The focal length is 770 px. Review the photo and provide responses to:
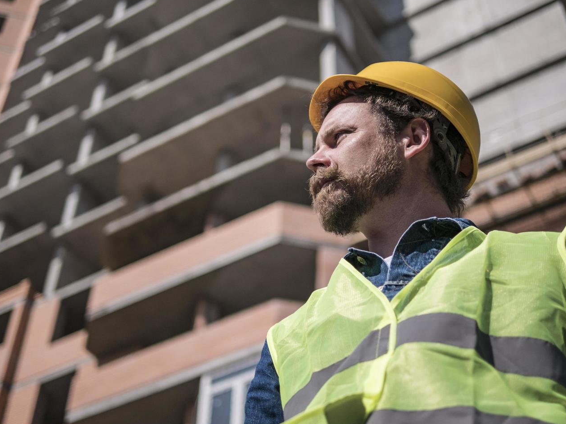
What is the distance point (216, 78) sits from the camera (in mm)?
24215

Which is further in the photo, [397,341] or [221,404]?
[221,404]

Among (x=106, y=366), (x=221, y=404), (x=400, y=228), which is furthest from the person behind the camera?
(x=106, y=366)

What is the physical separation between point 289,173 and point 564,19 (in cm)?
845

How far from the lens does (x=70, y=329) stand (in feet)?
81.8

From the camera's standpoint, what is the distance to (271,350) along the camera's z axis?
2.77m

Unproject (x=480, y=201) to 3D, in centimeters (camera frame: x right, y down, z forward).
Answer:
(355, -19, 1388)

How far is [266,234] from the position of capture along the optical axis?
17.3 m

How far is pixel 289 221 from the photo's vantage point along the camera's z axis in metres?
17.3

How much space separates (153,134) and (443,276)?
24.4 meters

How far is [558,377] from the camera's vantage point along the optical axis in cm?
204

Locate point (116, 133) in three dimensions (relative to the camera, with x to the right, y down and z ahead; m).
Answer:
(-6.25, -2.94, 29.00)

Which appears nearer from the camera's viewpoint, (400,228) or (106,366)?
(400,228)

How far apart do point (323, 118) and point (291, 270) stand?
14.2 metres

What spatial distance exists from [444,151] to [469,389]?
1513 millimetres

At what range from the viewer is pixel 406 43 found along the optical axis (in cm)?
2403

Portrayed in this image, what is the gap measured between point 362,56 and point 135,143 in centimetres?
817

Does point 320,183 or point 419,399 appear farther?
point 320,183

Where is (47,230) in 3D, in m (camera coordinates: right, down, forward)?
(-8.35, 0.64, 27.38)

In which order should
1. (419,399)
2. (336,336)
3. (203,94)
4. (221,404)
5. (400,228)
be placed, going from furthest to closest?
(203,94), (221,404), (400,228), (336,336), (419,399)

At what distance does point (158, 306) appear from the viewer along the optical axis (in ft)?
63.7

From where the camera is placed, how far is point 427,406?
1930 millimetres

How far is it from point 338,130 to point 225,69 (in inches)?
832
